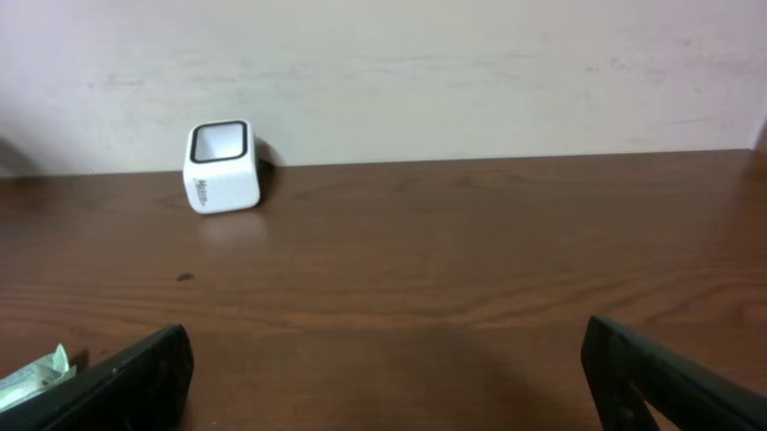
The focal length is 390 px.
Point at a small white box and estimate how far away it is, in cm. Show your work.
Position in the image: (219, 163)
Edges: (183, 171), (257, 161)
Span in pixels = √((257 - 183)² + (171 - 161)²) = 75 px
Actual span ≈ 8.7 cm
Distance from the camera = focal length · actual span / span in pixels = 390 · 8.7 / 75 = 45.2 cm
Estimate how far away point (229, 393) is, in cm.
27.5
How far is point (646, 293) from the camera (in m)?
0.334
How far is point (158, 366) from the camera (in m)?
0.081
